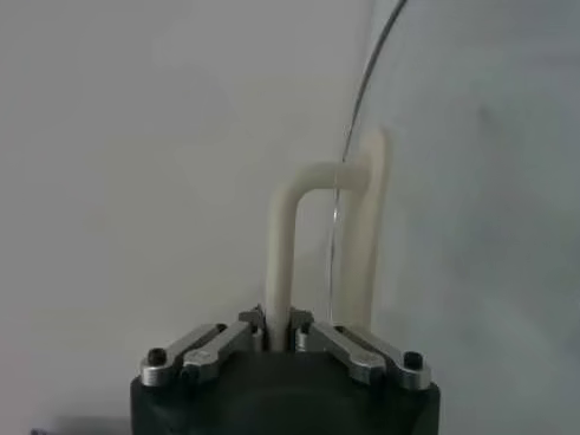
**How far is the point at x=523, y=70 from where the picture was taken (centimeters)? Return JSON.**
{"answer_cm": 21.6}

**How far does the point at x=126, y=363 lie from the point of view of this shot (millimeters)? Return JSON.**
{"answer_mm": 614}

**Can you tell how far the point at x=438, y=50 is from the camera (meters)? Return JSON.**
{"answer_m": 0.305}

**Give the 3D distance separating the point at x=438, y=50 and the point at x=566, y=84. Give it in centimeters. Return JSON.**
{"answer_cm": 13.5}

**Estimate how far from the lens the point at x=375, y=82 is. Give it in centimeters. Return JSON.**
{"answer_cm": 43.5}

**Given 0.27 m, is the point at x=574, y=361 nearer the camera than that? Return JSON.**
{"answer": true}

